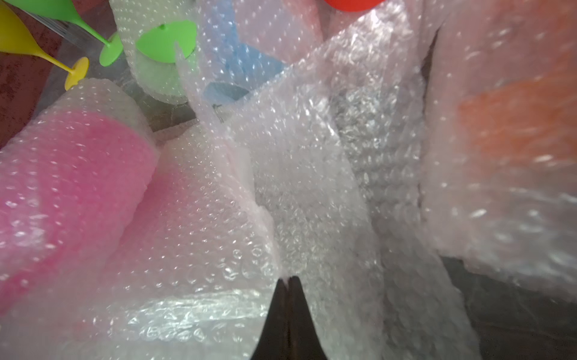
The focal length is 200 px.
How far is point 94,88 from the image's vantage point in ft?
0.570

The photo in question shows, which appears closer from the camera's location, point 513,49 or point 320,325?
point 513,49

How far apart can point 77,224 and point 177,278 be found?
0.242ft

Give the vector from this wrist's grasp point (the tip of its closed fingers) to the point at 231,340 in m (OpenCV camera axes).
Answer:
(-0.033, 0.042, 0.027)

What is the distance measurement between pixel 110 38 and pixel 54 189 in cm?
41.5

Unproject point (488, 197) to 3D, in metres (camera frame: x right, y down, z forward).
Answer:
(0.068, 0.006, 0.067)

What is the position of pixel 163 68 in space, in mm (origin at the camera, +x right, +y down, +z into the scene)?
(-128, -106, 213)

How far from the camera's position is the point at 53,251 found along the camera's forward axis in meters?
0.121

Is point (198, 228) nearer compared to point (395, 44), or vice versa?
point (395, 44)

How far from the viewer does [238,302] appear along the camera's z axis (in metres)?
0.123

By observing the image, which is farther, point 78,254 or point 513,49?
point 78,254

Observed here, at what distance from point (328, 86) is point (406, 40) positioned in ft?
0.124

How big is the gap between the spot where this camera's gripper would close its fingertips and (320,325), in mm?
39

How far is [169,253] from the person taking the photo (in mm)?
143

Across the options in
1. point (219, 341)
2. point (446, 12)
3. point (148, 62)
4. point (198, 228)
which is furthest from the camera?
point (148, 62)

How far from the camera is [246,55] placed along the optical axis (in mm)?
124

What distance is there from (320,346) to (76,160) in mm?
183

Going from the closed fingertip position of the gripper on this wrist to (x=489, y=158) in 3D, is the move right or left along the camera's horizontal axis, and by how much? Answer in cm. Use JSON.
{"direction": "right", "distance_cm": 7.0}

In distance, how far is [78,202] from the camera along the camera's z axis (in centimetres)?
13.4

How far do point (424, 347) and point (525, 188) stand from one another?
0.087 metres

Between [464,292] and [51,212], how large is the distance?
247 millimetres

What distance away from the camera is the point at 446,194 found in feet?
0.254

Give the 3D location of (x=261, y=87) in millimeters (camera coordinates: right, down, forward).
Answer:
(-14, -51, 123)

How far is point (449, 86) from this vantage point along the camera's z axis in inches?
3.34

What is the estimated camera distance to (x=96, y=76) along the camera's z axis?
37.6 cm

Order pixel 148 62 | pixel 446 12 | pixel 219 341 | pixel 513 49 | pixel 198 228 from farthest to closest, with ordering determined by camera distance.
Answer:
1. pixel 148 62
2. pixel 198 228
3. pixel 219 341
4. pixel 446 12
5. pixel 513 49

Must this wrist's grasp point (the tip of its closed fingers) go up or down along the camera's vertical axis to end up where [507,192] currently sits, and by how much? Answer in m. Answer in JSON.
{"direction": "up", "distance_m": 0.046}
